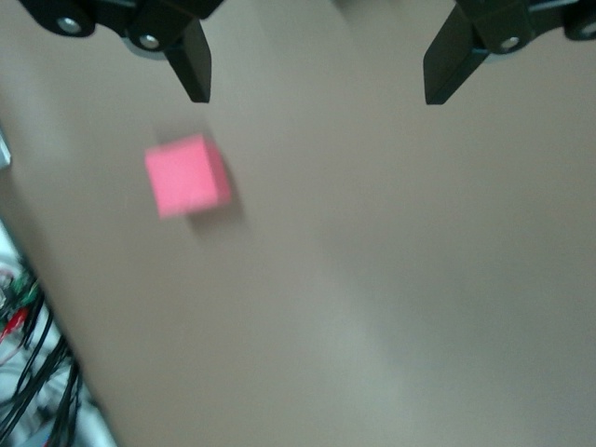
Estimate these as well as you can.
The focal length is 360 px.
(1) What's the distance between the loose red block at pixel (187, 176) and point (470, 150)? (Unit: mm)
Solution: roughly 295 millimeters
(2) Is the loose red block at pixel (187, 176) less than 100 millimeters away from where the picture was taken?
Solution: No
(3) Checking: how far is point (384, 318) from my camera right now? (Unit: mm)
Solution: I'd say 401 millimeters.
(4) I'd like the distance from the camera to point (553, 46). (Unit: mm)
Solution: I'd say 374 millimeters.
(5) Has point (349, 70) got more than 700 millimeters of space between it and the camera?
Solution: No
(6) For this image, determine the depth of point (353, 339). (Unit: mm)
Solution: 404 millimeters.
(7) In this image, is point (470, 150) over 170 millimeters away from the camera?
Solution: Yes
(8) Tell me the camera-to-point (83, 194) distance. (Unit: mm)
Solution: 410 millimeters or so.
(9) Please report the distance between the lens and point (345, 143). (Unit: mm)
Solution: Point (345, 143) sits about 391 millimeters away.
